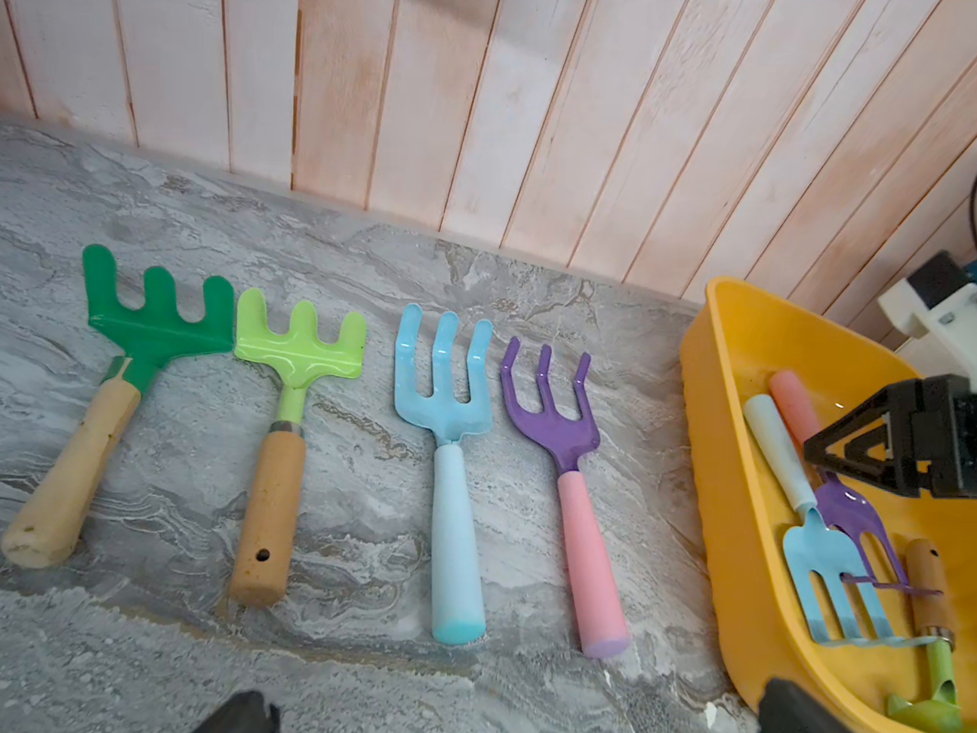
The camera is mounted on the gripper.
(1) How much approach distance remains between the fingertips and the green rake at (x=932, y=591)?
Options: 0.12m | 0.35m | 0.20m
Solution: 0.20m
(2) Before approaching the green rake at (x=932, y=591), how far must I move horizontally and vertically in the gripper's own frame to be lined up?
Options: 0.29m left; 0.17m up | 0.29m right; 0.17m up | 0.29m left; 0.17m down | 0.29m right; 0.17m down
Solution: 0.29m right; 0.17m down
